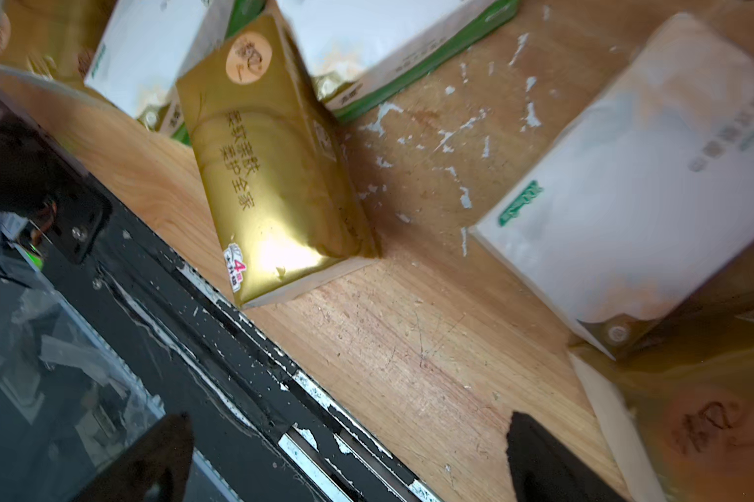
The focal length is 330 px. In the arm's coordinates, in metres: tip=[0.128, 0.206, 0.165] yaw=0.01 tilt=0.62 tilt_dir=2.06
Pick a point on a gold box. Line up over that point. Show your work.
Gold box: pixel (735, 418)
Spot straight below the gripper: (422, 338)
Error right in the picture: about 0.129 m
Error up in the picture: about -0.009 m
Picture right, in the arm's axes = (cos(yaw), sin(yaw)) = (cos(0.01), sin(0.01)) = (1.000, 0.010)
Picture up, in the arm's axes = (-sin(yaw), cos(yaw)) = (-0.010, 1.000)
Move = error right * picture right + error up * picture up = 0.129 * (1.000, 0.010) + (-0.009) * (-0.010, 1.000) = (0.129, -0.008) m
Goal = tip + move = (0.128, 0.206) + (0.129, -0.008) = (0.257, 0.198) m
Length of the move = sqrt(0.129^2 + (-0.008)^2) = 0.129 m
Lined up before moving (within 0.02 m)? 0.129 >= 0.02, so no
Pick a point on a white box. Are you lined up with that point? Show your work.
White box: pixel (658, 203)
Spot straight below the gripper: (422, 338)
Error right in the picture: about 0.115 m
Error up in the picture: about 0.074 m
Picture right, in the arm's axes = (cos(yaw), sin(yaw)) = (cos(0.01), sin(0.01)) = (1.000, 0.010)
Picture up, in the arm's axes = (-sin(yaw), cos(yaw)) = (-0.010, 1.000)
Move = error right * picture right + error up * picture up = 0.115 * (1.000, 0.010) + 0.074 * (-0.010, 1.000) = (0.114, 0.075) m
Goal = tip + move = (0.128, 0.206) + (0.114, 0.075) = (0.242, 0.281) m
Length of the move = sqrt(0.114^2 + 0.075^2) = 0.136 m
Lined up (within 0.02 m)? 0.136 >= 0.02, so no
